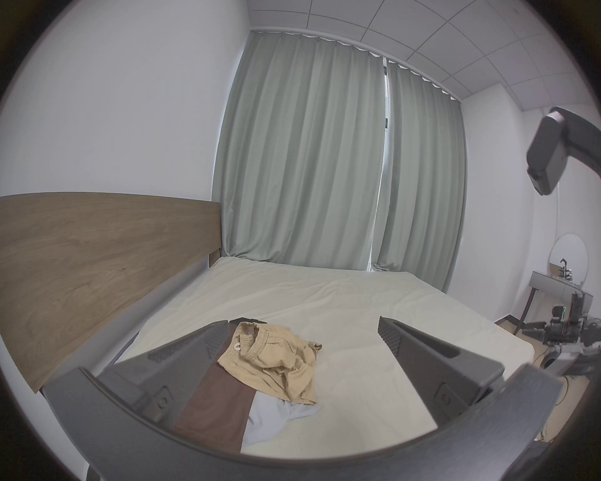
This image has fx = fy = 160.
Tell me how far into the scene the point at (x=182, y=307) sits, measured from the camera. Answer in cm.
I'd estimate 59.8cm.
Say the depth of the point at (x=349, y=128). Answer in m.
That's 1.285m.
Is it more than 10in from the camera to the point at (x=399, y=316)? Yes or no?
yes
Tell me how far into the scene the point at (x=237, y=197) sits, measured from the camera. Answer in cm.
132.1cm from the camera.
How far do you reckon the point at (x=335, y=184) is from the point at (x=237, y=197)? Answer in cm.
Best guess: 85.8cm.
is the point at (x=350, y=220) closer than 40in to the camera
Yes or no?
no
